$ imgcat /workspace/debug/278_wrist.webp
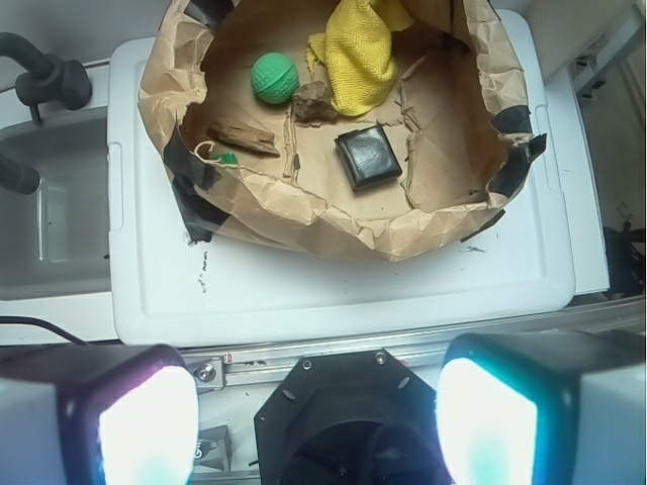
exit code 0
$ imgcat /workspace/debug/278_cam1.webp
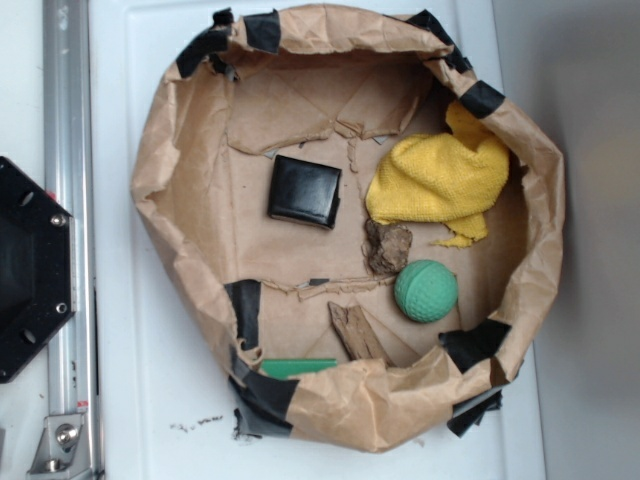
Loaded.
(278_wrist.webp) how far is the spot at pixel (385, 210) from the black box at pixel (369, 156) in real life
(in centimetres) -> ~4.7 cm
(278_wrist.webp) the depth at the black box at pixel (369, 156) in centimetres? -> ~26.6 cm
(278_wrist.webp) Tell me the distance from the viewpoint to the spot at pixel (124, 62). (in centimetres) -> ~29.9 cm
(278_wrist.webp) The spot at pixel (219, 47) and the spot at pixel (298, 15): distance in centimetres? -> ~7.6 cm
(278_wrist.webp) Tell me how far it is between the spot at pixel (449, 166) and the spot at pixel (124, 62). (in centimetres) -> ~31.1 cm
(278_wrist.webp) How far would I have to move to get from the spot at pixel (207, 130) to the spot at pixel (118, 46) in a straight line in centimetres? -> ~13.3 cm
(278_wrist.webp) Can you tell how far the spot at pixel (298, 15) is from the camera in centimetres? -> ~28.0 cm
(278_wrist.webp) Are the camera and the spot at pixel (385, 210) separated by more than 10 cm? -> yep
